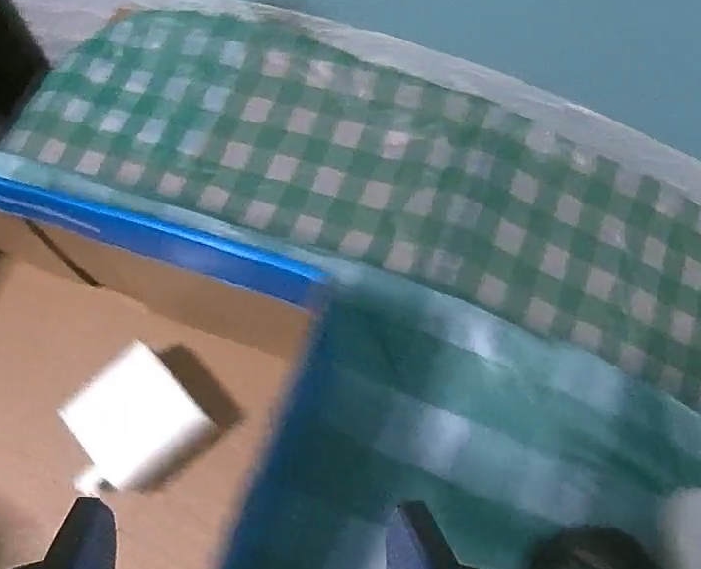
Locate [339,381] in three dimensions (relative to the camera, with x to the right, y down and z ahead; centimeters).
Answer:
(-0.5, 4.4, 27.3)

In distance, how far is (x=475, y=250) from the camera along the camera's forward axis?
64.8 centimetres

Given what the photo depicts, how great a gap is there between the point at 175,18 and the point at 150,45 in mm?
54

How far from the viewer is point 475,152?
68.5 centimetres

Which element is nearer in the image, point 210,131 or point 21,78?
point 210,131

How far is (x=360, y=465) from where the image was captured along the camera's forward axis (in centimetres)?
26.0

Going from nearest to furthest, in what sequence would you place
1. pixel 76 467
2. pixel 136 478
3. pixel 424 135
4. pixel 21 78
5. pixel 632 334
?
pixel 136 478 → pixel 76 467 → pixel 632 334 → pixel 424 135 → pixel 21 78

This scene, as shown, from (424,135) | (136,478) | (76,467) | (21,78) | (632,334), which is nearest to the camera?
(136,478)

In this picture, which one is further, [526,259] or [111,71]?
[111,71]

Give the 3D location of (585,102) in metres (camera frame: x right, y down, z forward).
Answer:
(0.283, -0.219, 0.668)

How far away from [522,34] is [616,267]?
0.279 metres

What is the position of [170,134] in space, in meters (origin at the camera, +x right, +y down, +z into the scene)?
(-0.220, -0.193, 0.734)

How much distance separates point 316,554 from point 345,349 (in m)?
0.093

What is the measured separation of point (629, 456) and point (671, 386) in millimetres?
431

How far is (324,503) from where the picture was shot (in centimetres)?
25.3

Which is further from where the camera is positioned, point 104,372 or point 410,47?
point 410,47

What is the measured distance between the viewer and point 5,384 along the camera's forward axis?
26.8 cm

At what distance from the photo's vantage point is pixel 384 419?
0.268 metres

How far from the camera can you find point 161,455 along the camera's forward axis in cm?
23.6

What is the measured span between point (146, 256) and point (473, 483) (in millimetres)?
168

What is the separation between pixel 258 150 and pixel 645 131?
469 millimetres

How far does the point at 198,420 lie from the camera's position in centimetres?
24.0

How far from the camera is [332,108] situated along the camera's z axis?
28.81 inches
